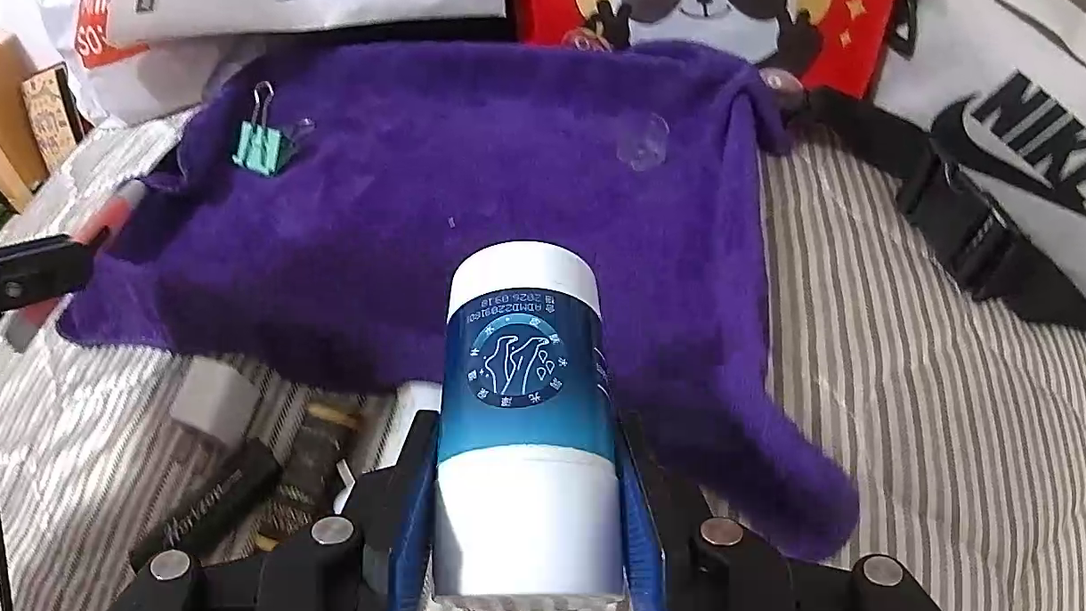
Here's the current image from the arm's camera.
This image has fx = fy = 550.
- What would you say the width of the small white bottle at [527, 484] is (m)? A rough figure will do.
- I'd say 0.03m.
- Estimate depth: the small white bottle at [527, 484]. [m] A rough figure will do.
- 0.08m or so.
